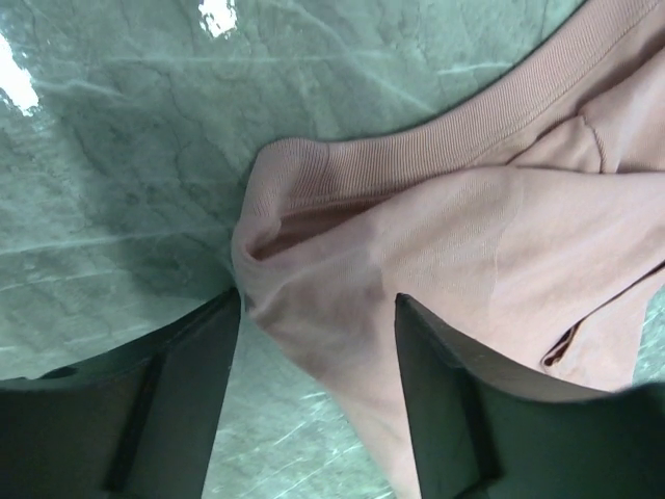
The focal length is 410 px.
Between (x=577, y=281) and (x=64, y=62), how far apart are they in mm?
224

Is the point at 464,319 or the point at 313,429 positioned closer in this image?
the point at 464,319

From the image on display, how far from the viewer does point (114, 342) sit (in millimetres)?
143

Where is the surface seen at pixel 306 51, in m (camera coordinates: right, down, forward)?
(-0.007, -0.058, 0.116)

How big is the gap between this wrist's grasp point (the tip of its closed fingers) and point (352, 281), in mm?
16

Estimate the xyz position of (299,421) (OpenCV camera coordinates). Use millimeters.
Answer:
(-16, 86, 207)

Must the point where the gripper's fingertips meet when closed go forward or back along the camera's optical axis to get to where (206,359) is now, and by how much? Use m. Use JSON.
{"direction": "back", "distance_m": 0.034}

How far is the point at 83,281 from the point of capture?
0.128 m

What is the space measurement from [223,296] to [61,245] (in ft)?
0.164

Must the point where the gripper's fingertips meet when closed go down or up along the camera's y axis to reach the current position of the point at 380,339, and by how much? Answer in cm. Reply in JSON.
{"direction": "down", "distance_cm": 1.9}

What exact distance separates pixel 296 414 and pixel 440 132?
0.148 m

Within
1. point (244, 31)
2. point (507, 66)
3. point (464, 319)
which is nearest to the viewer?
point (244, 31)

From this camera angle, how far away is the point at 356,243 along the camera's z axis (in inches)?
5.56

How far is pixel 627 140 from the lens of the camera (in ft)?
0.535

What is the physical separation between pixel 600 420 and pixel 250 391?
161mm

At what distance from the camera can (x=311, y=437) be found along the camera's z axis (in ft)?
0.718

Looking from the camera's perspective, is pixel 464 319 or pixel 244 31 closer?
pixel 244 31

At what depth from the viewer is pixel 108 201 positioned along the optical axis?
0.118m

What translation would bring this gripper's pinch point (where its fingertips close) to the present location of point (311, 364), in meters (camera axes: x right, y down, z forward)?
(-0.002, 0.028, 0.016)

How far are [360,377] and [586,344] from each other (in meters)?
0.161

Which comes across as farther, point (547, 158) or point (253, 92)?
point (547, 158)

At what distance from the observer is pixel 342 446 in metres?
0.235

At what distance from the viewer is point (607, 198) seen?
0.572ft

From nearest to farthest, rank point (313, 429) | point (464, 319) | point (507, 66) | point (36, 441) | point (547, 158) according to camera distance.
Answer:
point (36, 441) → point (507, 66) → point (547, 158) → point (464, 319) → point (313, 429)

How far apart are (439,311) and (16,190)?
160mm

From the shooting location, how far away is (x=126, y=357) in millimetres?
84

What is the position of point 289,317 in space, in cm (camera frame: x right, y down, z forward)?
(-1.5, 2.4, 14.8)
